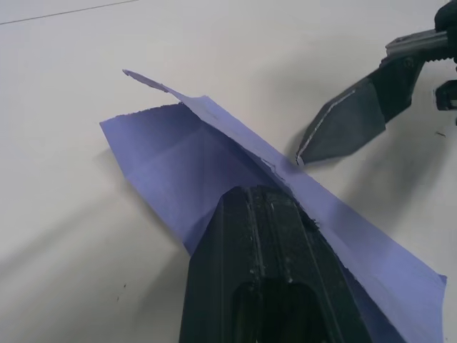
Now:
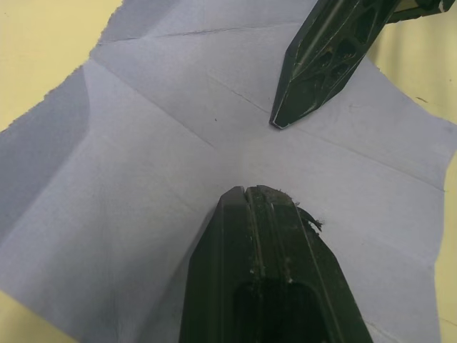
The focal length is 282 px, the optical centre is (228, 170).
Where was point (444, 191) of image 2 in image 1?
out of view
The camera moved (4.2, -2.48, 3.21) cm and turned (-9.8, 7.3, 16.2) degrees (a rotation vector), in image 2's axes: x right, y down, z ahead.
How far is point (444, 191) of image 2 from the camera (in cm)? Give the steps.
Match in image 1: out of view, so can't triangulate
Estimated depth ≈ 11.6 cm
